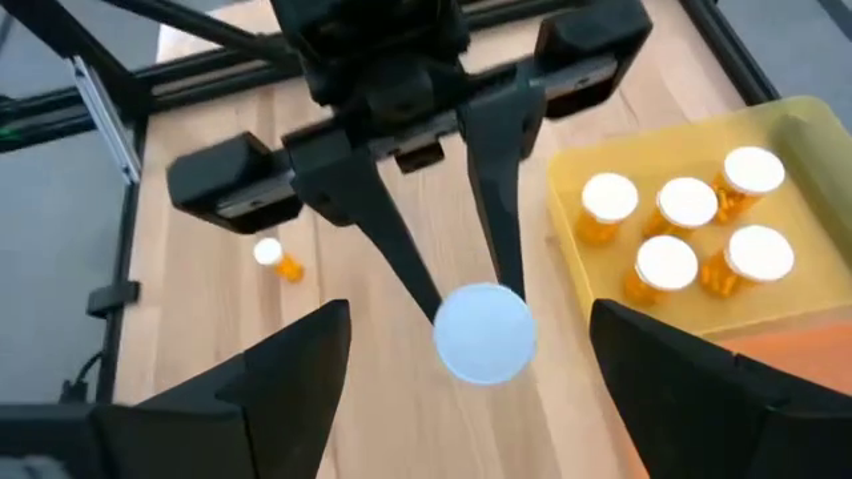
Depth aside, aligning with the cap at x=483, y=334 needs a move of 0.4 centimetres to the right and 0.5 centimetres down.
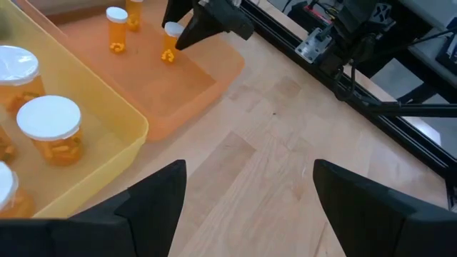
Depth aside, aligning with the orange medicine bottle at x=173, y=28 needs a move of 9.4 centimetres to the left and 8.1 centimetres up.
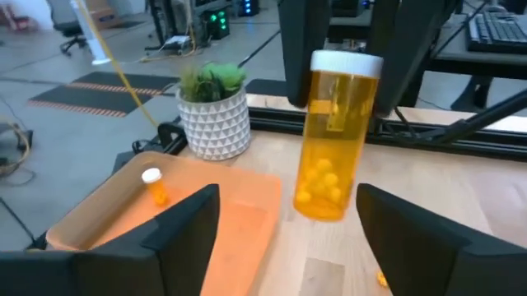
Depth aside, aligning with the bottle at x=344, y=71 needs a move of 1.6 centimetres to the right and 5.0 centimetres up.
